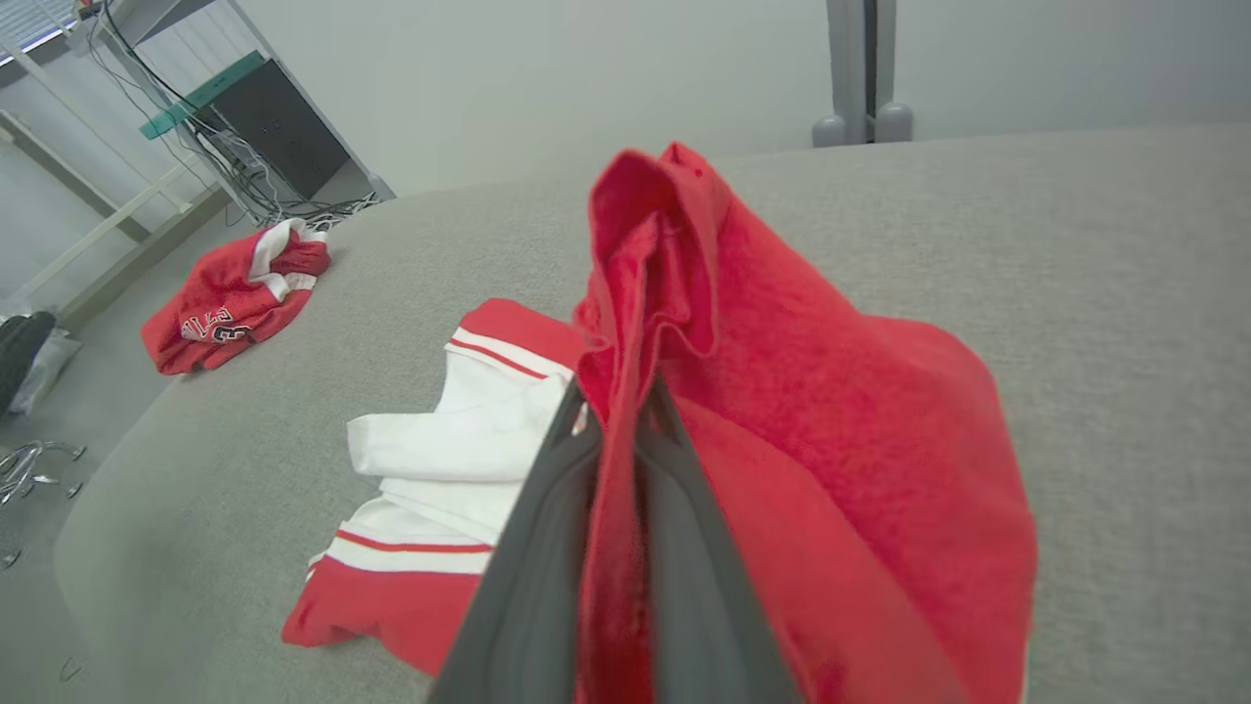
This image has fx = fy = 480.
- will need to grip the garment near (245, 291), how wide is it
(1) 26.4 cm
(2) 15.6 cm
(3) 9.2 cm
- (3) 9.2 cm
